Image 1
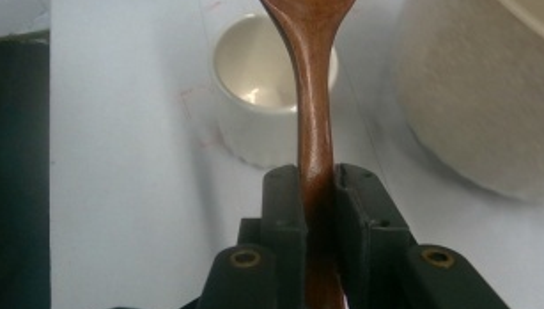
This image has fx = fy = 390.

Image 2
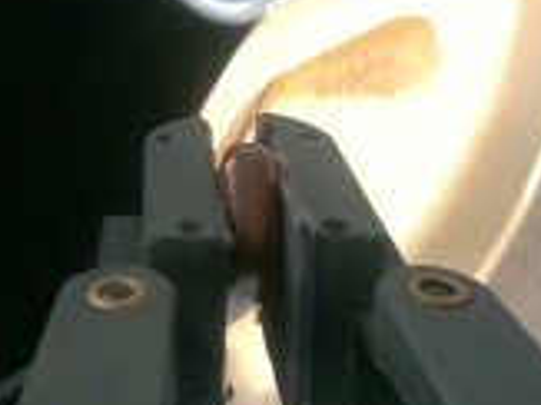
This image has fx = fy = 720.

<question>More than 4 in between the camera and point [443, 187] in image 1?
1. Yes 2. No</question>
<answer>1</answer>
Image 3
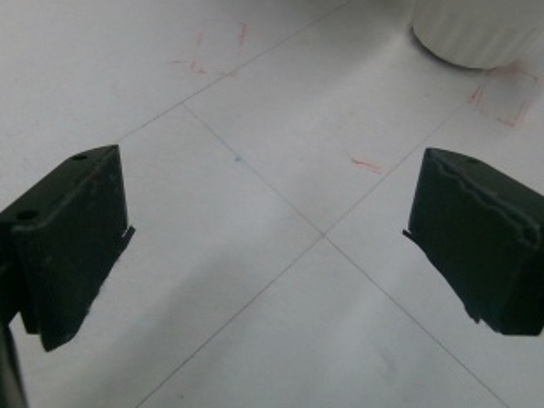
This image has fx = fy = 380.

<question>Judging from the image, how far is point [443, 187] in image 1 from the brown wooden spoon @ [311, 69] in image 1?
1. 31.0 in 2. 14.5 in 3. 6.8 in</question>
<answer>3</answer>
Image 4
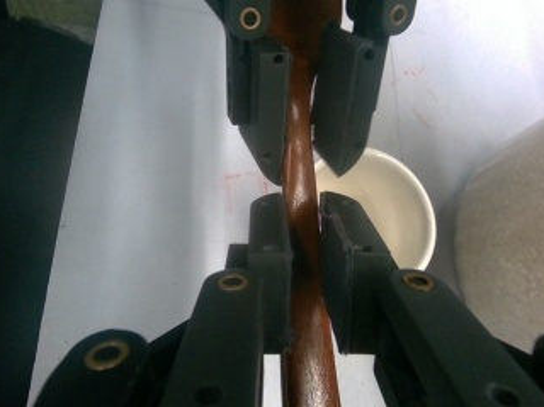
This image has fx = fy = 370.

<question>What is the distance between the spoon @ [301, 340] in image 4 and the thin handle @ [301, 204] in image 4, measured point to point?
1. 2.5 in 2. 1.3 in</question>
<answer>2</answer>
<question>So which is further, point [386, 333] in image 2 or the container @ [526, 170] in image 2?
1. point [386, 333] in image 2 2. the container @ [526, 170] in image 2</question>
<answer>2</answer>
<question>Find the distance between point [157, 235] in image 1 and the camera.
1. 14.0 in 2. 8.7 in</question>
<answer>2</answer>
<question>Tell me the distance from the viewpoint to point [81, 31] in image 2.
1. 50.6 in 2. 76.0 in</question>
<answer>1</answer>
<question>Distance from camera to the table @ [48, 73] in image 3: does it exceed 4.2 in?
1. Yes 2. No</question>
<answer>1</answer>
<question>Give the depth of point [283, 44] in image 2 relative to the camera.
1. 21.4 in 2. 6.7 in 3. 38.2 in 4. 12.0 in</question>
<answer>4</answer>
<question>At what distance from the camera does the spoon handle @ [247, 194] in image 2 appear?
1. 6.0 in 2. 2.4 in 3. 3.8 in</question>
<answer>3</answer>
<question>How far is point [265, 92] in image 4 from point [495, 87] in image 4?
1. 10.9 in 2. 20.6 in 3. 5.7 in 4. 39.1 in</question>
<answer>1</answer>
